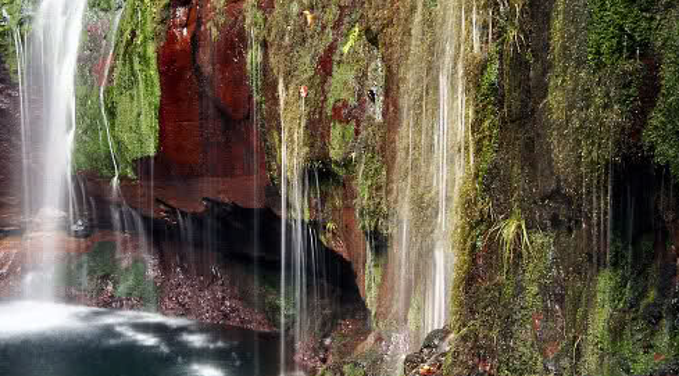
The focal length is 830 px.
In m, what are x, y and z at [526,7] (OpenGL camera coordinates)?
(1.43, 1.38, -6.38)

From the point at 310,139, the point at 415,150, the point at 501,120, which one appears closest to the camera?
the point at 501,120

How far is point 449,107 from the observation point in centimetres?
734

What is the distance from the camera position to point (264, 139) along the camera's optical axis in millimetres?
11795

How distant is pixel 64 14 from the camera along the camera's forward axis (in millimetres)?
14440

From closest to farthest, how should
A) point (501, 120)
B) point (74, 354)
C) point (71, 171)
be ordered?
point (501, 120)
point (74, 354)
point (71, 171)

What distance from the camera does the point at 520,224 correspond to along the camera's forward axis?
6515mm

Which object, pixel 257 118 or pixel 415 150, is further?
pixel 257 118

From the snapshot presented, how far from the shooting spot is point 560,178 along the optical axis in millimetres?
5879

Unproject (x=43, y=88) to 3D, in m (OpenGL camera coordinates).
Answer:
(-5.42, 1.83, -14.90)

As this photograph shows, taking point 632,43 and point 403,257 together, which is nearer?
point 632,43

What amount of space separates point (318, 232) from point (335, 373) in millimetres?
2753

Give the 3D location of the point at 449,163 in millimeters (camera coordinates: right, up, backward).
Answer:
(980, 225, -7487)

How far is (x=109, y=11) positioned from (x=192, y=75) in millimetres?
2314

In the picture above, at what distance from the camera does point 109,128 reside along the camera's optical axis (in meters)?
14.2

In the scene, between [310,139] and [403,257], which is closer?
[403,257]

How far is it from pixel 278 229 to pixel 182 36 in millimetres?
3662

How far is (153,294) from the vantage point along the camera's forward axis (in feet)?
52.5

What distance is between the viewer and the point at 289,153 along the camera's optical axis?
36.3 feet

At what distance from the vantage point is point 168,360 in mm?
12862

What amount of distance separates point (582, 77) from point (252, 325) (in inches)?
405

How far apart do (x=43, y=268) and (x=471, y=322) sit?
1226 centimetres

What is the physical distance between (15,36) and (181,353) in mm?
6563
